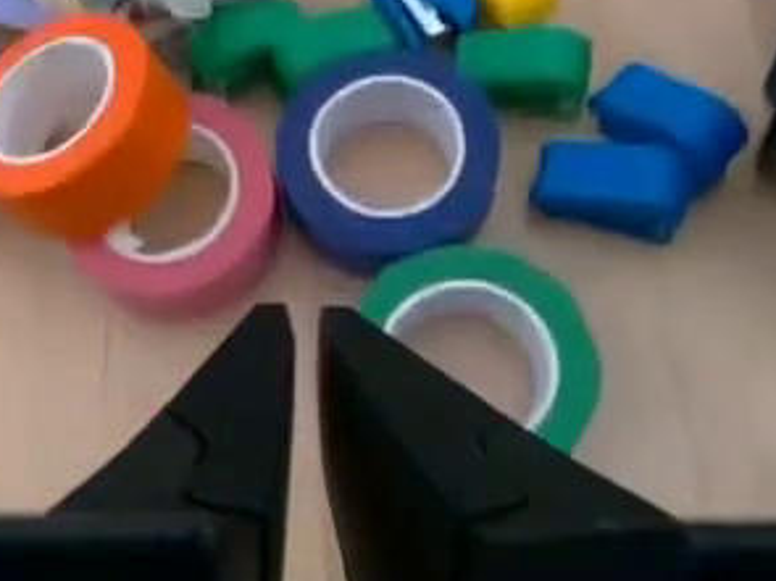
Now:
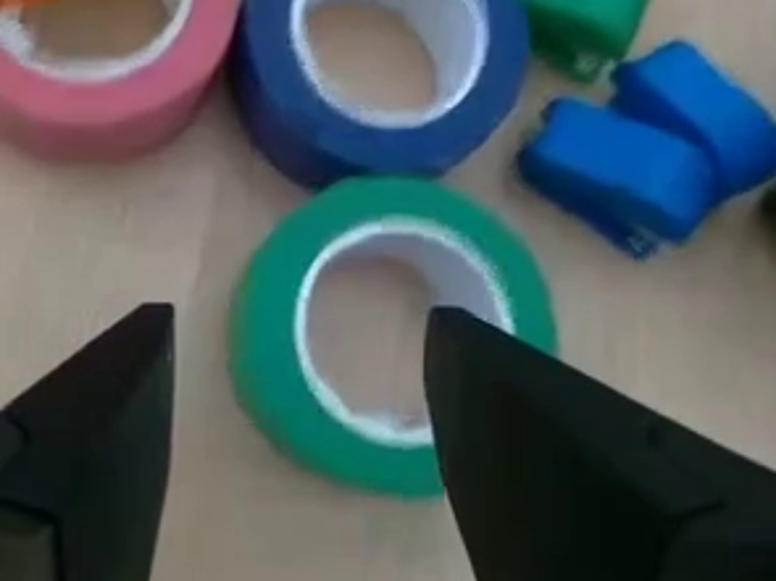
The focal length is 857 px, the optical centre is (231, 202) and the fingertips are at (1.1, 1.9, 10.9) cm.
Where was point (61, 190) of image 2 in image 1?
[194, 336]
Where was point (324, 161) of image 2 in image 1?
[367, 258]
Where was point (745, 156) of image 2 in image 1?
[710, 140]
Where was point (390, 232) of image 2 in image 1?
[430, 294]
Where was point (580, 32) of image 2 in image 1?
[545, 88]
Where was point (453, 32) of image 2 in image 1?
[443, 127]
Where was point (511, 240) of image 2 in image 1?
[532, 271]
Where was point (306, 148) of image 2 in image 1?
[351, 253]
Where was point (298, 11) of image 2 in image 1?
[316, 157]
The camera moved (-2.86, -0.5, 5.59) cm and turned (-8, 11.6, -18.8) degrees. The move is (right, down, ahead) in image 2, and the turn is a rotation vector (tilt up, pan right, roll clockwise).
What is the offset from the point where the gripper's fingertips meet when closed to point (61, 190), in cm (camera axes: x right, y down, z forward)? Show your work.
Match in image 1: (194, 336)
Lens distortion: small
Without the rotation = (194, 336) rotated by (8, -11.6, 18.8) degrees = (-3, 171)
Parallax in x = -3 − 61 = -64 px
Pixels from centre = -3 − 231 = -234 px
Depth = (focal length × move right − pixels from centre × move ahead) / parallax = (857 × (-2.86) − (-234) × 5.59) / (-64) = (-2451.02 − (-1308.06)) / (-64) = -1142.96 / (-64) = 17.9 cm
Right of the camera = (x − centre x) × depth / focal length = (61 − 231) × 17.9 / 857 = -3.6 cm
Down from the camera = (y − centre y) × depth / focal length = (190 − 202) × 17.9 / 857 = -0.3 cm
From the fingertips = (right, down, depth) − fingertips = (-3.6, -0.3, 17.9) − (1.1, 1.9, 10.9) = (-4.7, -2.2, 7.0) cm
Is that point where the fingertips would close? no
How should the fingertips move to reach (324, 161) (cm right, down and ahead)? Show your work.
Match in image 1: (367, 258)
Lens distortion: small
Without the rotation = (367, 258) rotated by (8, -11.6, 18.8) degrees = (190, 152)
Parallax in x = 190 − 324 = -134 px
Pixels from centre = 190 − 231 = -41 px
Depth = (focal length × move right − pixels from centre × move ahead) / parallax = (857 × (-2.86) − (-41) × 5.59) / (-134) = (-2451.02 − (-229.19)) / (-134) = -2221.83 / (-134) = 16.6 cm
Right of the camera = (x − centre x) × depth / focal length = (324 − 231) × 16.6 / 857 = 1.8 cm
Down from the camera = (y − centre y) × depth / focal length = (161 − 202) × 16.6 / 857 = -0.8 cm
From the fingertips = (right, down, depth) − fingertips = (1.8, -0.8, 16.6) − (1.1, 1.9, 10.9) = (0.7, -2.7, 5.7) cm
Is that point where the fingertips would close? no
